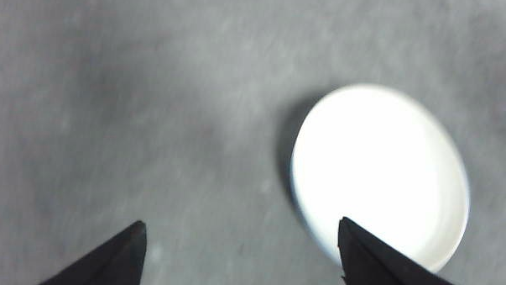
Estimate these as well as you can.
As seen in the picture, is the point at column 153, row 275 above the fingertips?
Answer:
no
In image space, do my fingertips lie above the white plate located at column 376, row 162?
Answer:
no
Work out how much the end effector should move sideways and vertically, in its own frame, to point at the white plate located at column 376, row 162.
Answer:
14.8 centimetres right, 10.4 centimetres down
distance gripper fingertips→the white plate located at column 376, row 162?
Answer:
about 33.9 centimetres
